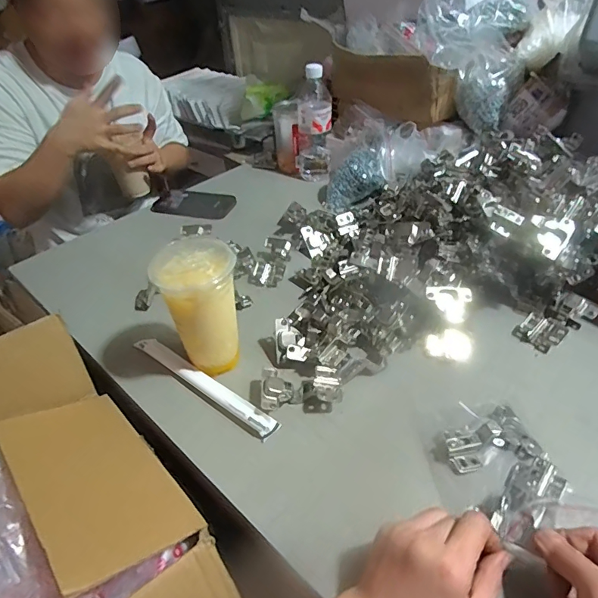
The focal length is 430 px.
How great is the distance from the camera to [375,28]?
82.1 centimetres

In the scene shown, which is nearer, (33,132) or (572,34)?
(572,34)

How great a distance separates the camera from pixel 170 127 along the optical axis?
1079 millimetres

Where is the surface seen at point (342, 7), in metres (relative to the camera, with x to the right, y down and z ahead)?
(0.090, -0.600, 0.894)

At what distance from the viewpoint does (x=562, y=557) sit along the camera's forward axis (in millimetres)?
318

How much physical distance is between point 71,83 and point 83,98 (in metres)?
0.140

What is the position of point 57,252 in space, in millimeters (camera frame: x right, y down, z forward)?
(-444, -86, 797)

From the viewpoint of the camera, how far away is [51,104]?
34.05 inches

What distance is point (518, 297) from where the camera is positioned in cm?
59.6

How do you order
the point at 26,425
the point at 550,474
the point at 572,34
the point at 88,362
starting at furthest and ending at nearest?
the point at 572,34 → the point at 88,362 → the point at 26,425 → the point at 550,474

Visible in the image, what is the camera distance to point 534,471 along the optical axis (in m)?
0.404

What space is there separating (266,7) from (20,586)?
4.745 ft

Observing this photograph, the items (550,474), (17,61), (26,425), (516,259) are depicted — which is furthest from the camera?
(17,61)

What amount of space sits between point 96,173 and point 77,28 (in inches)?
10.80

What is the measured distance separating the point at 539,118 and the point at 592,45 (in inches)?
5.53

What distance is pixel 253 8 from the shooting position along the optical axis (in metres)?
1.308

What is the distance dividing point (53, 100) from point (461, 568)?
101.0 centimetres

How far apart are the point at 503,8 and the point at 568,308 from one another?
0.549 m

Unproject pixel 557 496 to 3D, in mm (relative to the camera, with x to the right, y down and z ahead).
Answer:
(233, 178, 391)

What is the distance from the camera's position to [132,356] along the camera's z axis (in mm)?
570

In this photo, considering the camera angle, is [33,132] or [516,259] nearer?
[516,259]

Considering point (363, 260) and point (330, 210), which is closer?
point (363, 260)

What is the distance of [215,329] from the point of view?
1.614 feet
